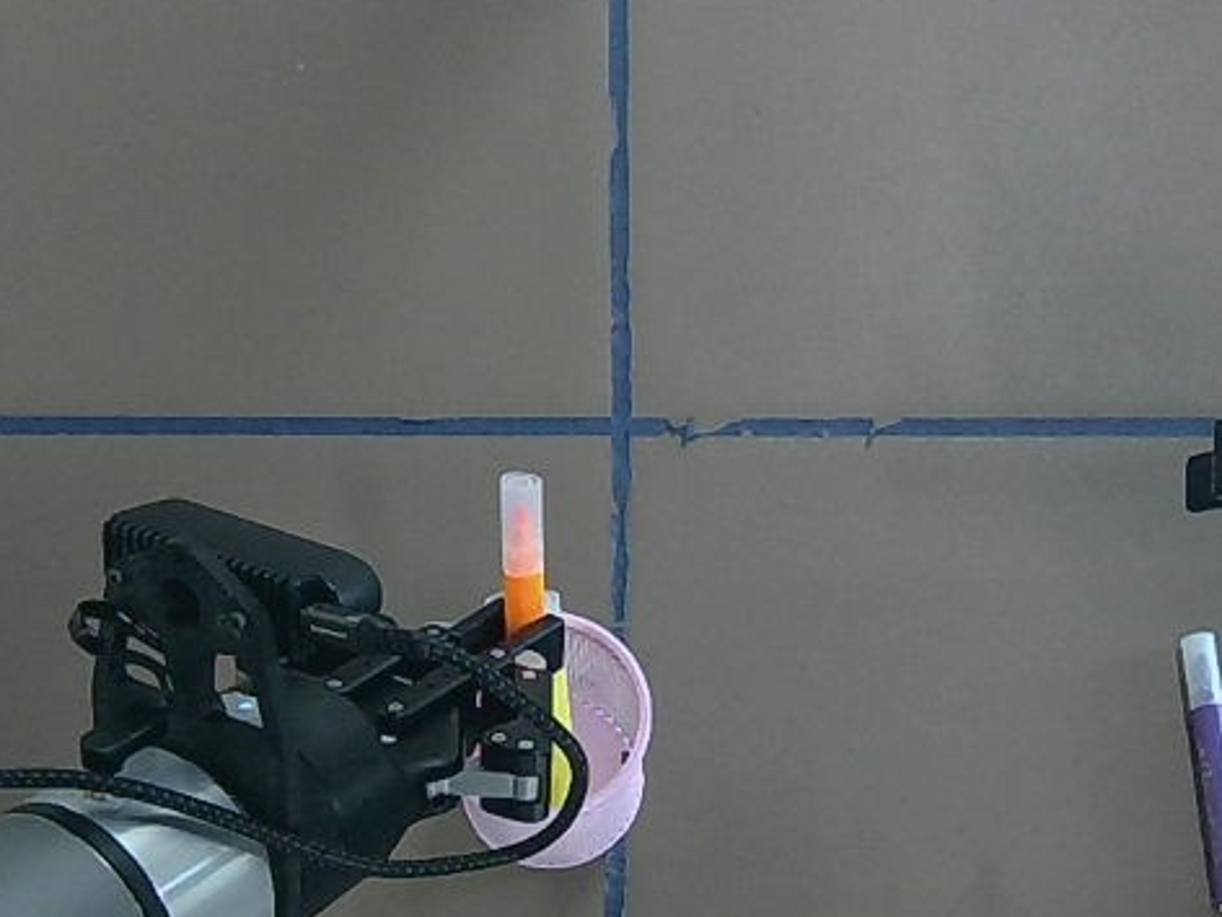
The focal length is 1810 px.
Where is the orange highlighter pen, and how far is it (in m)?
(524, 563), 0.667 m
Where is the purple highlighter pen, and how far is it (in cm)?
(1212, 747), 83.3 cm
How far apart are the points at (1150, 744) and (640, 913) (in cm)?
25.1
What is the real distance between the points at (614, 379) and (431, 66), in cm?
21.6
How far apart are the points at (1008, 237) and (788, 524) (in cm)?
19.9
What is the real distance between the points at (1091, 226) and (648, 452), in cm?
26.4
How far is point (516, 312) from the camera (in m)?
0.925
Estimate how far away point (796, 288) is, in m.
0.929
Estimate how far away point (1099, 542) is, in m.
0.880
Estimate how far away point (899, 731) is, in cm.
84.6
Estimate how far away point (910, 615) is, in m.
0.862
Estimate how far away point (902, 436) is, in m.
0.898
